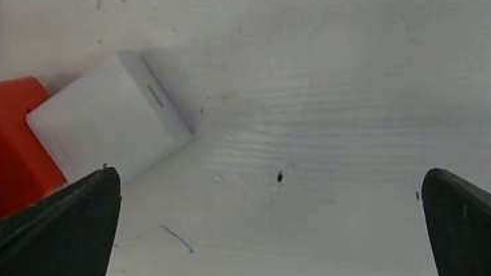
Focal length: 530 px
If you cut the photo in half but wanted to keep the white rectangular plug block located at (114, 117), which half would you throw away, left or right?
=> Right.
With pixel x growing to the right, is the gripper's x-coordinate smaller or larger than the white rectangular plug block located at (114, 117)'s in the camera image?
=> Larger.
